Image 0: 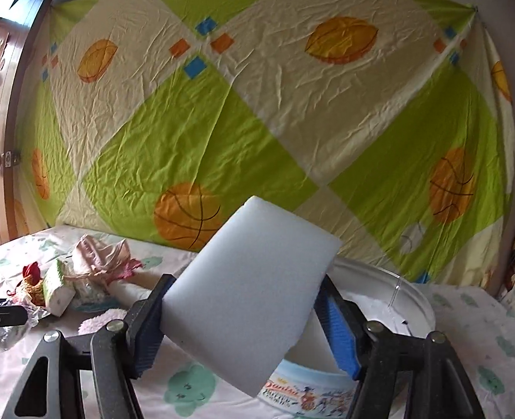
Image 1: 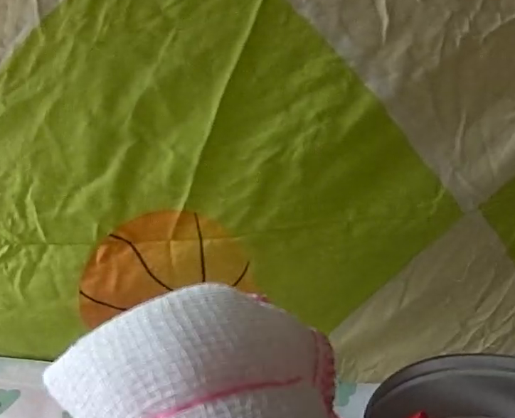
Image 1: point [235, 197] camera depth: 12.8 in
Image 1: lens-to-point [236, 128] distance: 12.6 in
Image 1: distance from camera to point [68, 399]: 3.2 in
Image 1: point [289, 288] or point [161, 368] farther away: Point [289, 288]
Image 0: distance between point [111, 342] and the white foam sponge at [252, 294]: 2.3 in
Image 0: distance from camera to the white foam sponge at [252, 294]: 3.6 in
